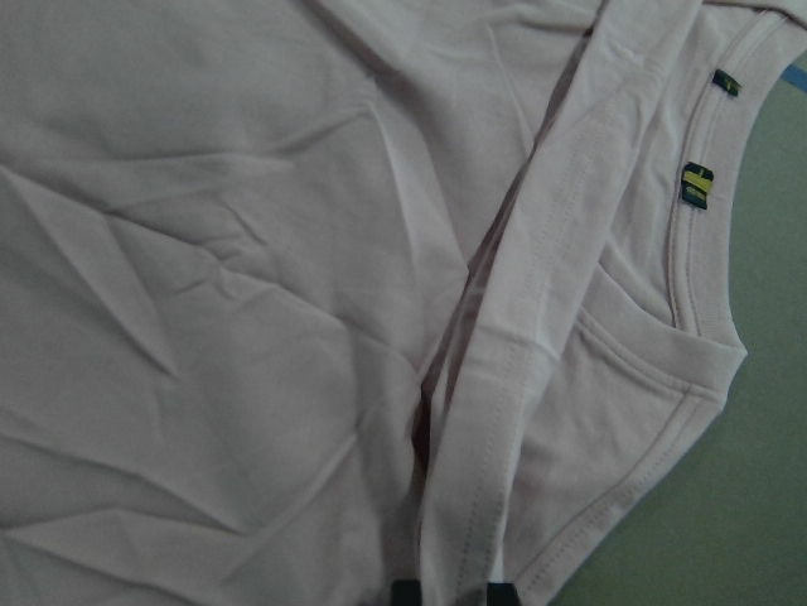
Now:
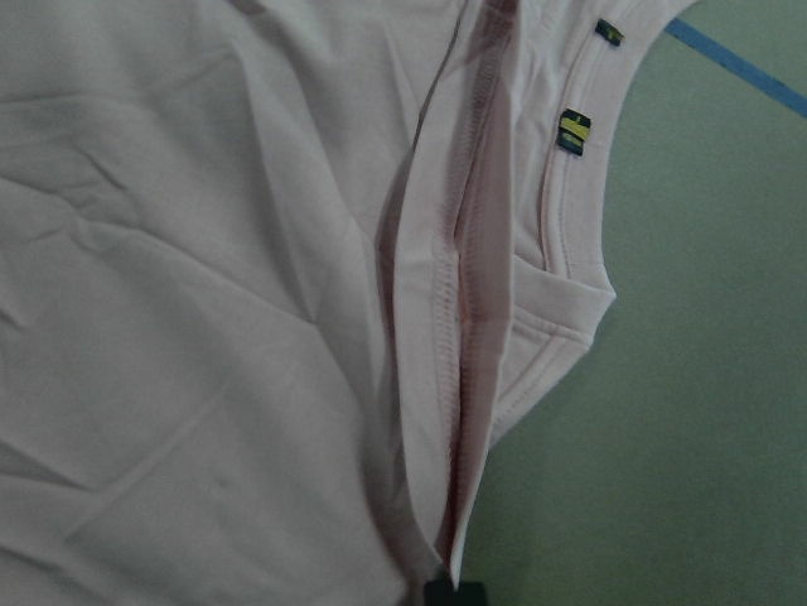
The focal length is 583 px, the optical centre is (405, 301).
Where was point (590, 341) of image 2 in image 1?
[724, 400]
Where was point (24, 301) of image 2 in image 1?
[174, 352]
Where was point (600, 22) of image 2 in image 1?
[718, 72]
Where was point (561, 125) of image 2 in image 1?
[684, 178]
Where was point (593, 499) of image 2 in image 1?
[731, 568]
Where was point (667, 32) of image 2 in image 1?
[784, 79]
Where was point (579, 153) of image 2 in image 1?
[703, 206]
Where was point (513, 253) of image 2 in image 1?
[642, 308]
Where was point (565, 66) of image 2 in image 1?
[685, 117]
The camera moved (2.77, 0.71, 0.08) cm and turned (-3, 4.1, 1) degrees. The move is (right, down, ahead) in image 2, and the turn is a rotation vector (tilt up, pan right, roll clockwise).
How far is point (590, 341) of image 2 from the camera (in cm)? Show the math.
In image 1: (724, 400)
Lens distortion: small
With the camera's turn undone = (724, 400) rotated by (3, -4.1, -1) degrees = (671, 361)
Shift in x = 671 - 590 = 81 px
Pixels from centre = 671 - 405 = 266 px
Depth = (focal length * move right - pixels from centre * move ahead) / shift = (583 * 2.77 - 266 * 0.08) / 81 = (1614.91 - 21.28) / 81 = 1593.63 / 81 = 19.7 cm
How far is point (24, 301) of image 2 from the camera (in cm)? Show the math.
In image 1: (174, 352)
Lens distortion: small
With the camera's turn undone = (174, 352) rotated by (3, -4.1, -1) degrees = (126, 327)
Shift in x = 126 - 24 = 102 px
Pixels from centre = 126 - 405 = -279 px
Depth = (focal length * move right - pixels from centre * move ahead) / shift = (583 * 2.77 - (-279) * 0.08) / 102 = (1614.91 - (-22.32)) / 102 = 1637.23 / 102 = 16.1 cm
